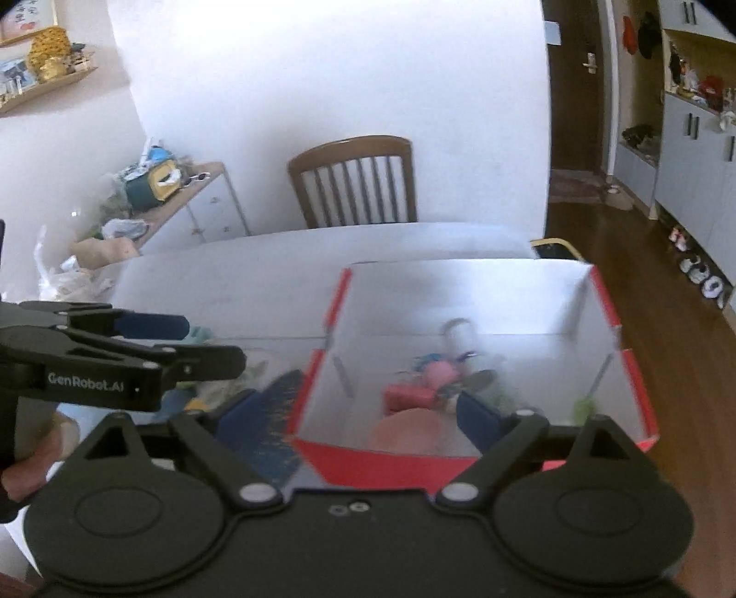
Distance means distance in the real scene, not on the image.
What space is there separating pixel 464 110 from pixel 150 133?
1.274 m

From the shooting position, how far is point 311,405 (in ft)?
0.856

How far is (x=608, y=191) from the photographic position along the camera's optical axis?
188.4cm

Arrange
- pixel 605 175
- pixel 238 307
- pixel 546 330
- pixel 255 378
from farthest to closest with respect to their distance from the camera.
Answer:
pixel 605 175 → pixel 238 307 → pixel 255 378 → pixel 546 330

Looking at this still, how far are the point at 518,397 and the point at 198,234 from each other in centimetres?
113.5

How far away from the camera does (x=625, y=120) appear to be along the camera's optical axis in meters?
1.739

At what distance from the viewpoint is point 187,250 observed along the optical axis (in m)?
0.744

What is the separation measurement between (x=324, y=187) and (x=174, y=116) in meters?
0.724

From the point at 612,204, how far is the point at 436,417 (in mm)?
2490

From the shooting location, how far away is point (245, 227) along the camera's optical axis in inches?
55.07

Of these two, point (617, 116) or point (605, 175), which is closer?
point (617, 116)

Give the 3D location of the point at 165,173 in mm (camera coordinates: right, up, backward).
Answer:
(-712, 517, -1015)

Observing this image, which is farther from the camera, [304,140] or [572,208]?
[572,208]

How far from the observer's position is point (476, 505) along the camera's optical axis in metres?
0.053

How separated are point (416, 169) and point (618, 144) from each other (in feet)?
6.944

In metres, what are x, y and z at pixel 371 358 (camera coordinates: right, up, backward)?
(0.011, -0.051, -0.407)

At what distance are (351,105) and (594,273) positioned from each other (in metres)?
1.034

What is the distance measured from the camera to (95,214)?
0.874 meters

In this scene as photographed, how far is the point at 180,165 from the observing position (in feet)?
3.687

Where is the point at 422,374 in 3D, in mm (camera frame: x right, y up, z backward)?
(64, -62, -356)

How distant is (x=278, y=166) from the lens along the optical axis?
1214 mm

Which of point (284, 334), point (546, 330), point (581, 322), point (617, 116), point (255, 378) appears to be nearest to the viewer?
point (581, 322)
